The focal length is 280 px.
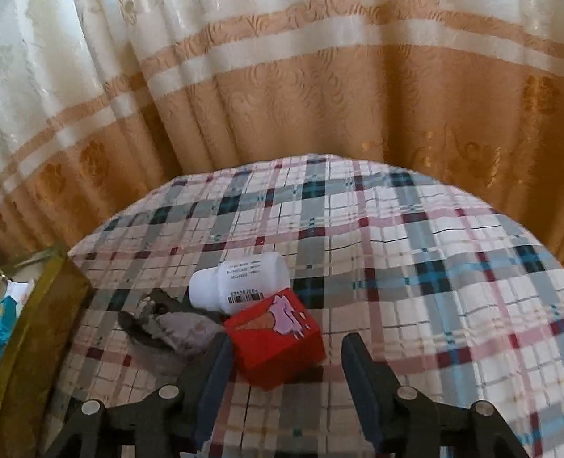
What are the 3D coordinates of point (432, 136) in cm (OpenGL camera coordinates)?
(19.4, 12.7, -30.6)

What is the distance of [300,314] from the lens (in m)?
0.123

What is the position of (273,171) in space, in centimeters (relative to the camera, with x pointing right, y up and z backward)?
(-0.9, 6.1, -28.7)

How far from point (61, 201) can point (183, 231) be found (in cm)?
45.8

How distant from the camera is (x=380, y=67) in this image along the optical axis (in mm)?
274

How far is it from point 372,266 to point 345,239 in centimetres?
3.2

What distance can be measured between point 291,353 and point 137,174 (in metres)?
0.480

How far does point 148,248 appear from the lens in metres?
0.246

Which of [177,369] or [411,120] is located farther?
[411,120]

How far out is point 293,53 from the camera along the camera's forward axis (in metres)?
0.268

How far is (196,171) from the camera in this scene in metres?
0.395

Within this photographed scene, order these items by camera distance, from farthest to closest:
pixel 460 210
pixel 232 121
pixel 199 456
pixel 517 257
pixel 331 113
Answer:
pixel 232 121
pixel 331 113
pixel 460 210
pixel 517 257
pixel 199 456

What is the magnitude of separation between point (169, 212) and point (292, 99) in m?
0.192

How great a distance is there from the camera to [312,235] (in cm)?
20.5

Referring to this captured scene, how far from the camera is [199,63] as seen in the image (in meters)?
0.285

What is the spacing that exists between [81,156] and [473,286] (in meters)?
0.529

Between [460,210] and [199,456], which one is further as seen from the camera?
[460,210]

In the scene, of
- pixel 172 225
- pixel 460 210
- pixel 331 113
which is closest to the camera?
pixel 460 210

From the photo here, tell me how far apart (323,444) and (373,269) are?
0.109m

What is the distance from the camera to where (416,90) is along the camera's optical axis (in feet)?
0.903

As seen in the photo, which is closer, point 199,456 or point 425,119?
point 199,456

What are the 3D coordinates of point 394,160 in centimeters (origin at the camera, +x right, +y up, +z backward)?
(16.0, 10.3, -36.3)

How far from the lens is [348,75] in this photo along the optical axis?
0.822 ft
